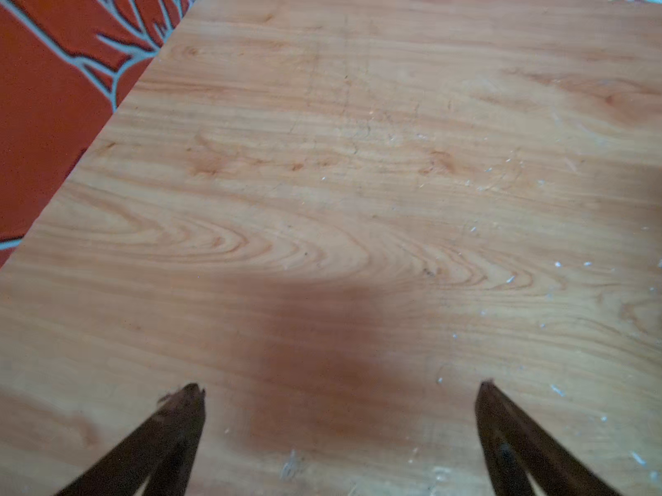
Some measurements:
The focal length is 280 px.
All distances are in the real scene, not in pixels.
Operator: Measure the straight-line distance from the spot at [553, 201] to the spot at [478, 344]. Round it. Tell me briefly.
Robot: Roughly 11 cm in a straight line.
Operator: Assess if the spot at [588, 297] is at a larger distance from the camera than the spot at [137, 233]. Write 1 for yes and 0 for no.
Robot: 0
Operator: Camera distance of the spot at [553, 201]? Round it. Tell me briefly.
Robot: Close to 19 cm.
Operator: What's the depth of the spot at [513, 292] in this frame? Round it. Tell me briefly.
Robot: 17 cm, roughly.
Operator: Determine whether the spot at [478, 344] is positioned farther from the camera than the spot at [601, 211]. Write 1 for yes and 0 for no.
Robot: 0
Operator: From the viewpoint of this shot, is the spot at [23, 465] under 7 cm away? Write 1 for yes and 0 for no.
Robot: 0
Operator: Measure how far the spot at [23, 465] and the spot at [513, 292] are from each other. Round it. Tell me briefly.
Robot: Roughly 28 cm.
